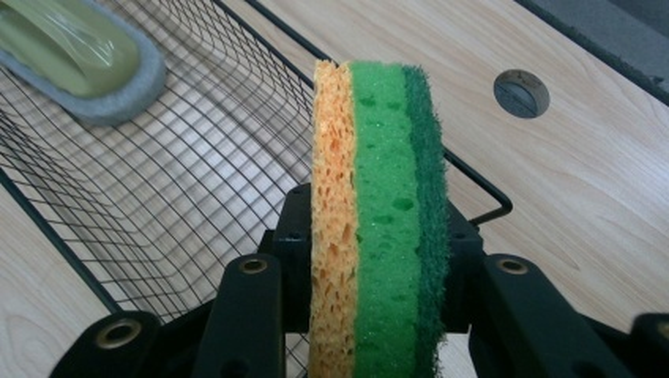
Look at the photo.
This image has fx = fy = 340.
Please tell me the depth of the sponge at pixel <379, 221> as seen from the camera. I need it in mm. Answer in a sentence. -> From the lens, the sponge at pixel <379, 221> is about 66 mm away.
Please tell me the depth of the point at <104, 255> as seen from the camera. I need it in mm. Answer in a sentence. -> From the lens, the point at <104, 255> is about 229 mm away.
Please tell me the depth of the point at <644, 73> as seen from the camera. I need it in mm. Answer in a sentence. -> From the lens, the point at <644, 73> is about 1035 mm away.
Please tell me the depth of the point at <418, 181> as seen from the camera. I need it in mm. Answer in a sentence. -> From the lens, the point at <418, 181> is about 67 mm away.
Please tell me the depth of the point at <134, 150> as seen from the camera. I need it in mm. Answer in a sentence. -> From the lens, the point at <134, 150> is about 258 mm away.
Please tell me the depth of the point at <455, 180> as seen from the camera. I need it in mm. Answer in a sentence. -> From the lens, the point at <455, 180> is about 265 mm away.
